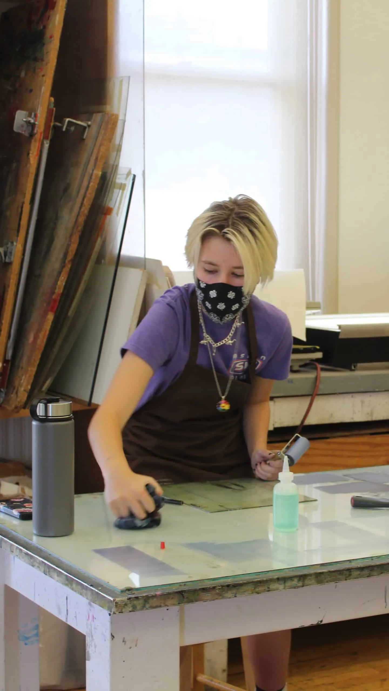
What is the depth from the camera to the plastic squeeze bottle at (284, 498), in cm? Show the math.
Edge pixels: (285, 456), (285, 531)
Actual span across the view ≈ 14.3 cm
Apparent span = 531 - 456 = 75 px
Focal length ≈ 2200 px
Distance = focal length * actual span / apparent span = 2200 * 14.3 / 75 = 419.5 cm
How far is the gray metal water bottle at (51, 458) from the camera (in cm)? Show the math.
Edge pixels: (51, 397), (54, 537)
Actual span across the view ≈ 26.5 cm
Apparent span = sqrt((54 - 51)^2 + (537 - 397)^2) = 140 px
Distance = focal length * actual span / apparent span = 2200 * 26.5 / 140 = 416.4 cm
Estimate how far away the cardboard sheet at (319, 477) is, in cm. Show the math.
Edge pixels: (294, 480), (345, 478)
Actual span across the view ≈ 10.9 cm
Apparent span = sqrt((345 - 294)^2 + (480 - 478)^2) = 51 px
Distance = focal length * actual span / apparent span = 2200 * 10.9 / 51 = 470.2 cm
